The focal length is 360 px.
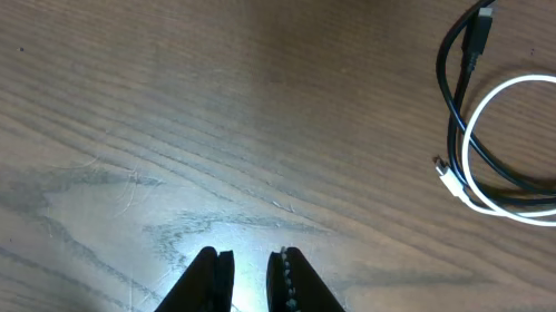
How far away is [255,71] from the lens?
21.4cm

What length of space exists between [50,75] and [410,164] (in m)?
0.23

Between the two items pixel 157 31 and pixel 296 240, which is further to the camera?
pixel 296 240

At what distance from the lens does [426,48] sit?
0.22m

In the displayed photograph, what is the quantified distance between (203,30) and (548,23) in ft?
0.68

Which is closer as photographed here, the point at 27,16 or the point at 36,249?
the point at 27,16

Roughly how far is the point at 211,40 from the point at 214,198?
96 mm

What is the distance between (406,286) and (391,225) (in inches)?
1.68

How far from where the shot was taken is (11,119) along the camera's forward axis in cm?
20.4

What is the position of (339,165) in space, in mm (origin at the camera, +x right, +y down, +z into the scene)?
(37, 6, 227)

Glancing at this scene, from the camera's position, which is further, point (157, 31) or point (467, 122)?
point (467, 122)

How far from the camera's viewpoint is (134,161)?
21.5 centimetres

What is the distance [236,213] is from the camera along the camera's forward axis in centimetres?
22.6

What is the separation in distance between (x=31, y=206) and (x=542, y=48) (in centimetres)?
32.8

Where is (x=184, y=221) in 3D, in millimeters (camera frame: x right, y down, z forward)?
(-58, 41, 223)

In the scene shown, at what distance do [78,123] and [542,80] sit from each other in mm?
284

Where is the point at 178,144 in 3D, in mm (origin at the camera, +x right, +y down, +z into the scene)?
(-60, -7, 216)

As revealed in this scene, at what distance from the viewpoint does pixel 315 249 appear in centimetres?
23.4

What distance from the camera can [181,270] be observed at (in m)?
0.23

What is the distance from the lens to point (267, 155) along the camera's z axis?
222 millimetres

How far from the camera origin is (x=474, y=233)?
0.24m
